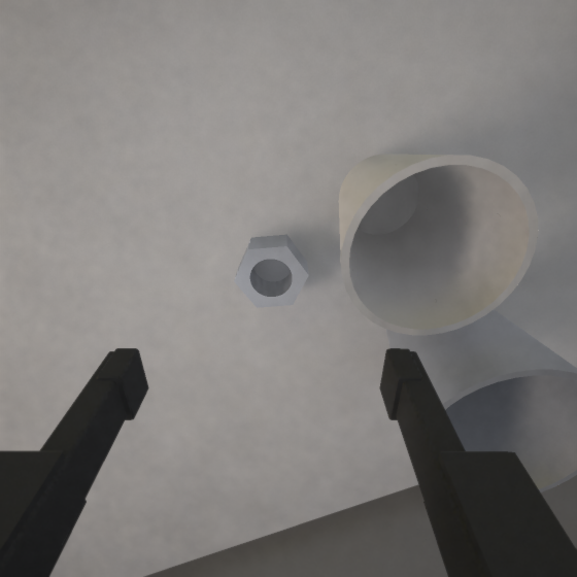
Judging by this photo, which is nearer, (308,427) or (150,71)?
(150,71)

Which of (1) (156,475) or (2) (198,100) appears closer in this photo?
(2) (198,100)

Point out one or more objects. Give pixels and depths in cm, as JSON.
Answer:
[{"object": "cup", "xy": [433, 239], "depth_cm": 17.9}]

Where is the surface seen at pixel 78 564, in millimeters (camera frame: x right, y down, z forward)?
(-240, 315, 399)

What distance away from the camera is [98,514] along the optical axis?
35.3 centimetres

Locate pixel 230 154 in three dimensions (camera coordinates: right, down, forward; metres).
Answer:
(-0.032, -0.074, 0.192)

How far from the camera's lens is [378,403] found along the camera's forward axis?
28.0 cm

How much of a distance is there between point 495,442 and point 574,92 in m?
0.186

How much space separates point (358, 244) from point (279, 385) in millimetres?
139

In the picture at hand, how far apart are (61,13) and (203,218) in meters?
0.113

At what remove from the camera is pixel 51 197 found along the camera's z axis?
0.204 m

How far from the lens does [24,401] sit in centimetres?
28.0

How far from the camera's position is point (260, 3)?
0.162m

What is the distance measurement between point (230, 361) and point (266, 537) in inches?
10.19

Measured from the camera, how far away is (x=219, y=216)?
0.209 m

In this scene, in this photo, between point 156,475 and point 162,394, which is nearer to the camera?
point 162,394

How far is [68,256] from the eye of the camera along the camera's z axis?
0.725 ft

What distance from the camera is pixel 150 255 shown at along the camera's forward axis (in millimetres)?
220
